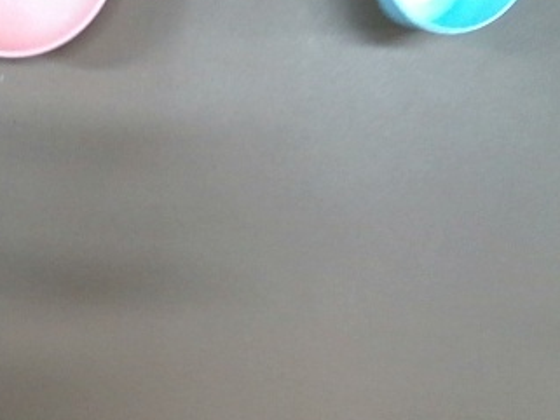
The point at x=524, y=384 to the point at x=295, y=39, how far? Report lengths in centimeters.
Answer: 29.6cm.
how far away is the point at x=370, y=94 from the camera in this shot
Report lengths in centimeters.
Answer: 46.9cm.
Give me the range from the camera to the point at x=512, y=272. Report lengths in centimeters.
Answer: 49.4cm.
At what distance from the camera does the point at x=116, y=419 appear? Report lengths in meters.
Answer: 0.493m.
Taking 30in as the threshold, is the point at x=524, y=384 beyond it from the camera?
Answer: No.
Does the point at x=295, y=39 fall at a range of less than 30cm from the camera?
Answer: No.
